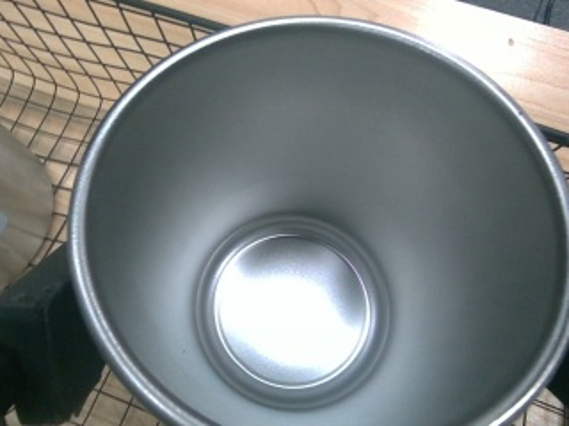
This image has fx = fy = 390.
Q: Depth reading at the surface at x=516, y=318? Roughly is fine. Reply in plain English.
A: Roughly 71 mm.
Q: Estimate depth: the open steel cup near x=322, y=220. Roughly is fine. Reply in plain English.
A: About 121 mm from the camera.
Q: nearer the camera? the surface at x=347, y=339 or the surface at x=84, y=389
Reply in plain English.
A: It's the surface at x=84, y=389.
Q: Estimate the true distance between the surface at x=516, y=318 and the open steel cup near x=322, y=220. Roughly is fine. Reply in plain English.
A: Straight line: 61 mm.
